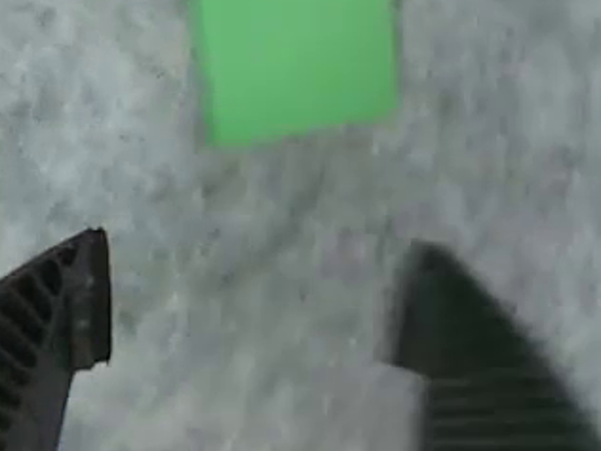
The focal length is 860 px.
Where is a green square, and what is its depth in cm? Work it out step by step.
Pixel: (293, 31)
Endpoints: (193, 50), (397, 14)
Span in pixels = sqrt((397 - 193)**2 + (50 - 14)**2) = 207 px
Physical span ~ 3.8 cm
Distance from the camera = focal length * physical span / span in pixels = 860 * 3.8 / 207 = 15.8 cm
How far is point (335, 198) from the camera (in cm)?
17.3
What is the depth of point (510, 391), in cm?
9.5
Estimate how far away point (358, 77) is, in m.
0.158
